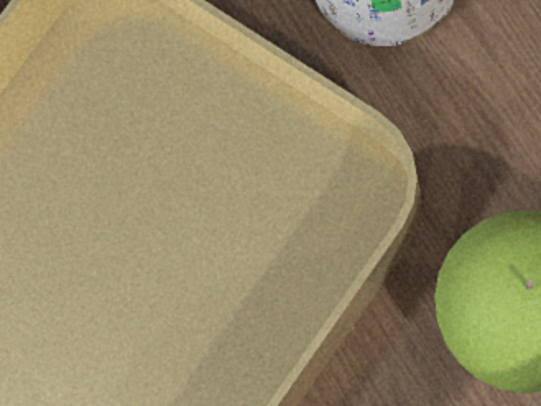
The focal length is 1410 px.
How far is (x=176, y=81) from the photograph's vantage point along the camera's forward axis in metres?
0.712

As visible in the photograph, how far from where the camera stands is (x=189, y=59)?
71.4cm

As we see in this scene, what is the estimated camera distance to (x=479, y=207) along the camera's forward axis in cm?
67.8

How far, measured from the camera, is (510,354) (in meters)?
0.595

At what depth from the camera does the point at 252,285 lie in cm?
68.3

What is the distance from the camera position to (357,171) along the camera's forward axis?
68.8 cm
